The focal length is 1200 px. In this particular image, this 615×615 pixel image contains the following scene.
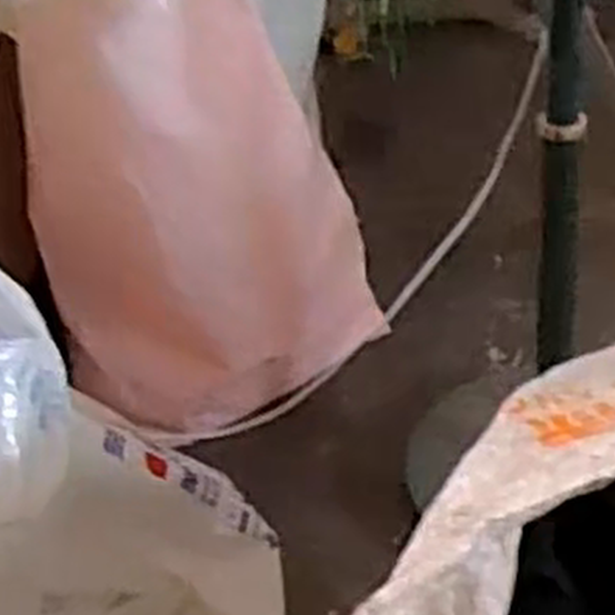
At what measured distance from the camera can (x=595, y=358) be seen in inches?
24.42

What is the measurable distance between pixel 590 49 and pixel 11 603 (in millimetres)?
1148

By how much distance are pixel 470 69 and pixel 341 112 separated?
0.23m

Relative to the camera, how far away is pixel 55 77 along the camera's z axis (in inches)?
45.98

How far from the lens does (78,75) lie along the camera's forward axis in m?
1.17

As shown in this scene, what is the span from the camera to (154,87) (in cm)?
113.2

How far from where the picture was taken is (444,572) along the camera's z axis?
0.43 metres

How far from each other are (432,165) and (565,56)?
1.13m

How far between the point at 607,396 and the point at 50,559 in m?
0.39

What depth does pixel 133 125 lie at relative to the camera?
115.5cm

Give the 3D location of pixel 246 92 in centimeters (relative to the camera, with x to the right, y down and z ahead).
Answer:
(-5.8, -20.7, 118.0)

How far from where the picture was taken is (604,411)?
55.3cm

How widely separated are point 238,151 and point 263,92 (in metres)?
0.06

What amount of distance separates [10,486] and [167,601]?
251 millimetres

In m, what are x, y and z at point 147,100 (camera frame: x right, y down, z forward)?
(-0.149, -0.191, 1.137)

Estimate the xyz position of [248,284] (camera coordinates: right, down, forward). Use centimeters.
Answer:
(-6.4, -2.4, 130.9)

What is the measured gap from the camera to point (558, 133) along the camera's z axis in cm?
103.0

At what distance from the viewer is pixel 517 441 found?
53.4cm
